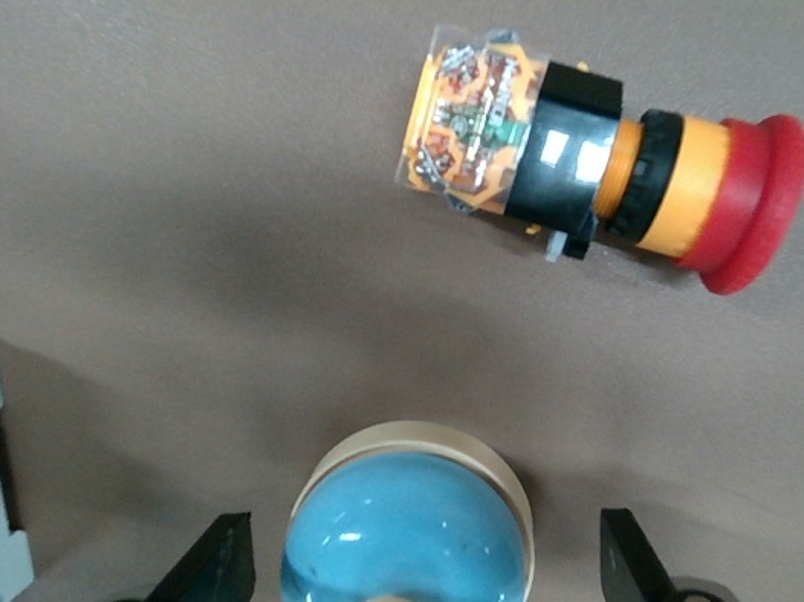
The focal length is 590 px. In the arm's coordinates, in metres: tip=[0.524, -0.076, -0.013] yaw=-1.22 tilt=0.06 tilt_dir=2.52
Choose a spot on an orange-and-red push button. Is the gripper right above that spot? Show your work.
Orange-and-red push button: at (599, 159)
Where the gripper would land: (425, 521)
Gap right in the image: about 0.040 m
Gap up in the image: about 0.094 m
Image right, in the arm's axes = (cos(yaw), sin(yaw)) = (cos(-1.22), sin(-1.22)) = (0.344, -0.939)
Image up, in the arm's axes = (-sin(yaw), cos(yaw)) = (0.939, 0.344)
Move = gap right * image right + gap up * image up = 0.040 * (0.344, -0.939) + 0.094 * (0.939, 0.344) = (0.102, -0.005) m
New position = tip + move = (0.524, -0.076) + (0.102, -0.005) = (0.626, -0.081) m
Length of the move = sqrt(0.102^2 + (-0.005)^2) = 0.102 m
Lined up (within 0.02 m)? 0.102 >= 0.02, so no
